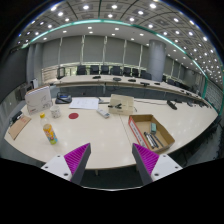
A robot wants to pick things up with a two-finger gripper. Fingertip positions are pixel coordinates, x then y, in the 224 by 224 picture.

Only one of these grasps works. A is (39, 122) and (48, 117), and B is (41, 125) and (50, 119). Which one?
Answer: A

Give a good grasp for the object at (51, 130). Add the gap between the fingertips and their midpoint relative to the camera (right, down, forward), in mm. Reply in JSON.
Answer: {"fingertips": [[39, 122], [48, 116]], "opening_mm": 63, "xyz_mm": [-352, 41, 346]}

